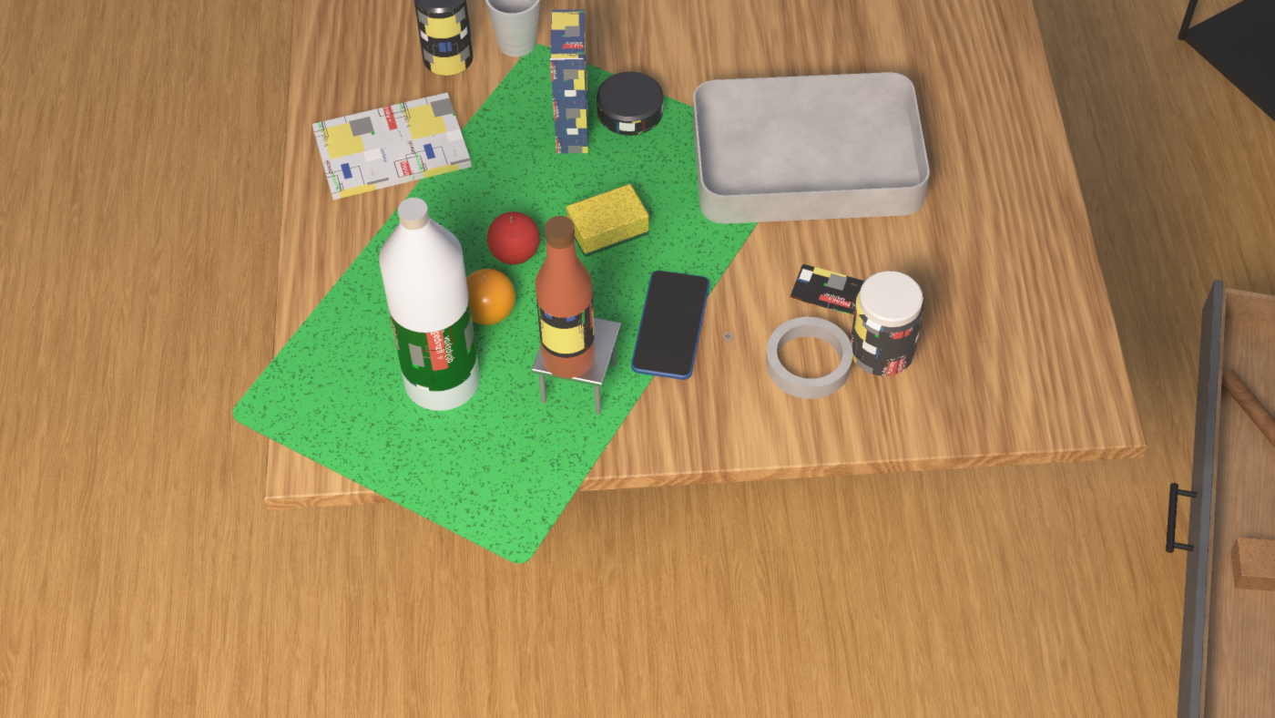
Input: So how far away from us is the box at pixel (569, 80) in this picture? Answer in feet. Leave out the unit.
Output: 7.3
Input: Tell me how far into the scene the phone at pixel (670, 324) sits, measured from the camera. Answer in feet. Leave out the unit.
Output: 7.2
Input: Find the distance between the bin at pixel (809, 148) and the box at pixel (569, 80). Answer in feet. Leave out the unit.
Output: 1.1
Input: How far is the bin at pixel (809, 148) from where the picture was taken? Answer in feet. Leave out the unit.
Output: 7.7
